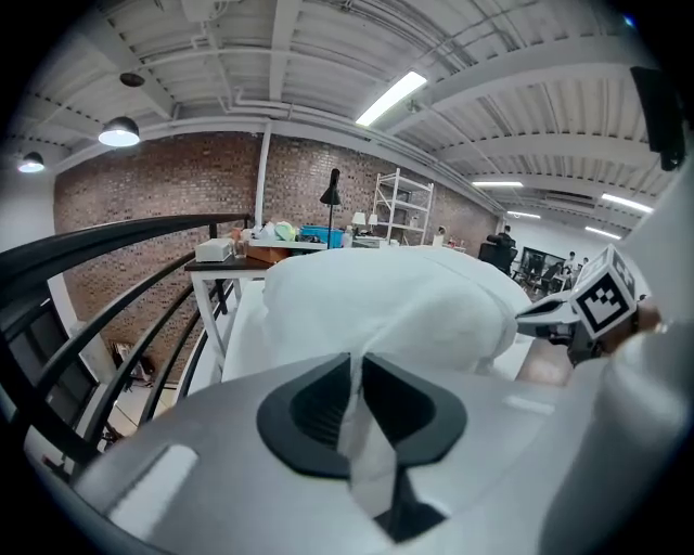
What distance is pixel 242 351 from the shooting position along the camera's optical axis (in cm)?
23.9

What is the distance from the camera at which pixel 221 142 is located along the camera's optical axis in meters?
1.795

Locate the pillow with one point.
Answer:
(390, 298)

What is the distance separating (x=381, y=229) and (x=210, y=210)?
3.200 meters

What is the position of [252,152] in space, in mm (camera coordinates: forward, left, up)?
(2065, 1614, 1996)

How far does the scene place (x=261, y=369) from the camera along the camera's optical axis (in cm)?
21.6

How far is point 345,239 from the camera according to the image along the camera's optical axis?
1.271 m

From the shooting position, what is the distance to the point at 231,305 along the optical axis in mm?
1374

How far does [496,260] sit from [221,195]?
5123 mm

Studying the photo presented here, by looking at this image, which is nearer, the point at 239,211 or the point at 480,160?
the point at 239,211

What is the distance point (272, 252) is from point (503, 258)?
3953 millimetres

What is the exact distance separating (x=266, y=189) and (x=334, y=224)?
1.358 meters

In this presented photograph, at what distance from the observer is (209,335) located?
73.4 cm

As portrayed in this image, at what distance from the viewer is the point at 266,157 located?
2085 millimetres

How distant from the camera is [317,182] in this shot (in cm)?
264.9

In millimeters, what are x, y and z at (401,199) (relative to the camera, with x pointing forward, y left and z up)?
(3423, -1130, 1681)

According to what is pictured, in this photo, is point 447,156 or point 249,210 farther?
point 447,156

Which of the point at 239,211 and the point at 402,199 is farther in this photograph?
the point at 402,199
